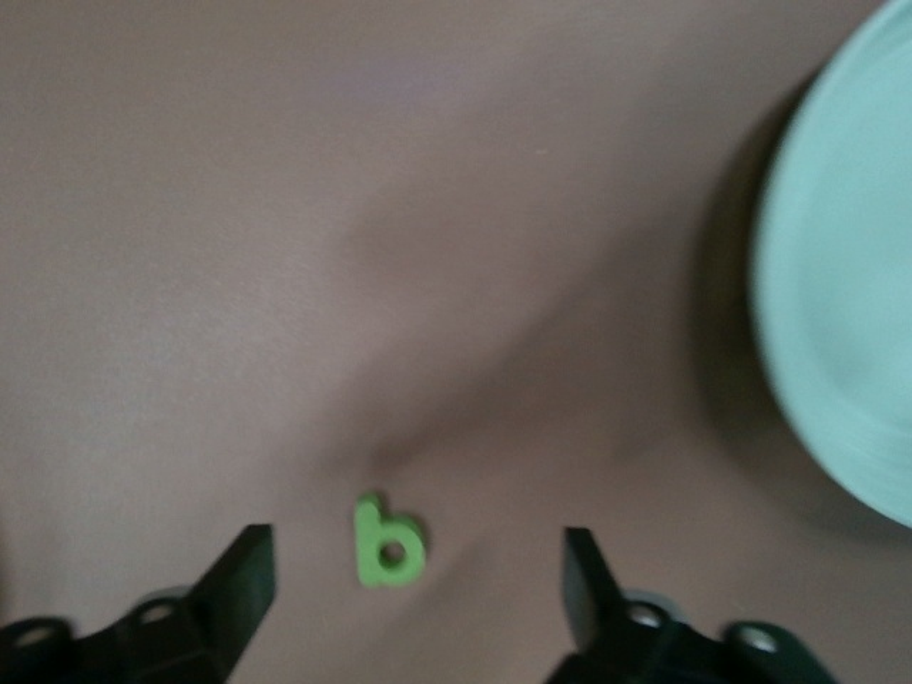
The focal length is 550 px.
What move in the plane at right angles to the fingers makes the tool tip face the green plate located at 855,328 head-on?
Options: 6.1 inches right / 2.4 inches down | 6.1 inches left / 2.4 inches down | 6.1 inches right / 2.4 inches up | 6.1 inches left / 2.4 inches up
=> 6.1 inches right / 2.4 inches up
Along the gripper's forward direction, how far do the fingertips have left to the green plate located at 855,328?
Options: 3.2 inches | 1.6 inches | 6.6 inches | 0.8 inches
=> 1.6 inches
